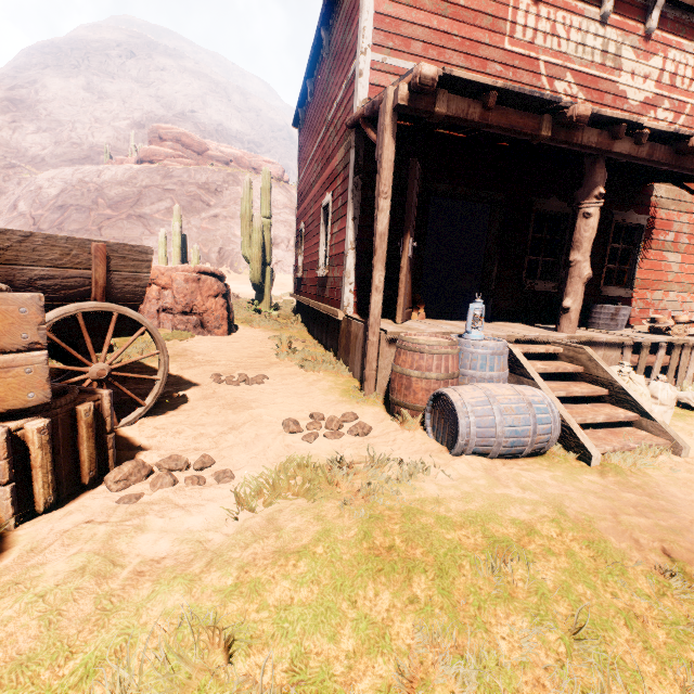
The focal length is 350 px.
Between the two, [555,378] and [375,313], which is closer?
[375,313]

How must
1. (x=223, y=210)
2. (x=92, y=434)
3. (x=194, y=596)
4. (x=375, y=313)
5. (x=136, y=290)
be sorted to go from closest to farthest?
(x=194, y=596) → (x=92, y=434) → (x=136, y=290) → (x=375, y=313) → (x=223, y=210)

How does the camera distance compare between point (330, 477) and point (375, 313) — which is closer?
point (330, 477)

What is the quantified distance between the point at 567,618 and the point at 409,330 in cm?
318

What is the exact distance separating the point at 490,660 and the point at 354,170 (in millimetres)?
5949

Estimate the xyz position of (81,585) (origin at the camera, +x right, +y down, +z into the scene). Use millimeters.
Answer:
(-1091, 979, 1428)

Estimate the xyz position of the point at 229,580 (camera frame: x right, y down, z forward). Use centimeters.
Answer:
(-52, 103, 152)

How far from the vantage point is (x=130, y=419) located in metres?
3.15

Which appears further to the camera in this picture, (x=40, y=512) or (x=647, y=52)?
(x=647, y=52)

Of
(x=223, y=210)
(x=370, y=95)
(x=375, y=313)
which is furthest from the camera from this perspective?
(x=223, y=210)

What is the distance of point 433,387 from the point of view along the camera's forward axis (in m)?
3.43

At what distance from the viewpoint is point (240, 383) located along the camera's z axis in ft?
15.2

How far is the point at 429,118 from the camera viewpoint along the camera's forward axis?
3.88 metres

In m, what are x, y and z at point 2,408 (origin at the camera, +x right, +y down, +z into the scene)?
(-1.69, 0.30, 1.71)

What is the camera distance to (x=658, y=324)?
5953 mm

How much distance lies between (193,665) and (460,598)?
109cm

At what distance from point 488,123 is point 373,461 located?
3.94 m

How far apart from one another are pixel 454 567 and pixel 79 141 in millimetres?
83922

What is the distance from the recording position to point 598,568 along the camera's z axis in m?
1.81

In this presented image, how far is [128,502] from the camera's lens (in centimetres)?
199

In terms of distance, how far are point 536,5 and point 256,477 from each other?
856 centimetres

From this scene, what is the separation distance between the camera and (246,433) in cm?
314

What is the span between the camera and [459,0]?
5605 millimetres
